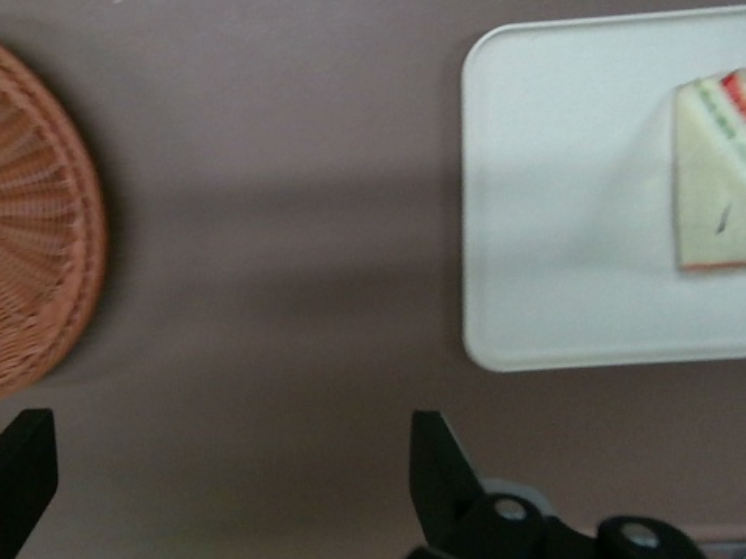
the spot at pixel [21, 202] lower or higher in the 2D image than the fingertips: higher
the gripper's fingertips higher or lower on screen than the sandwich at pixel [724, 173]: lower
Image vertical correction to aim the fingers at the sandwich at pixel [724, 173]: up
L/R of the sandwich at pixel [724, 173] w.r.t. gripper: right
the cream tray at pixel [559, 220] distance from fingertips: 37.4 cm
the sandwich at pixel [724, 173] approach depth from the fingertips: 28.9 cm
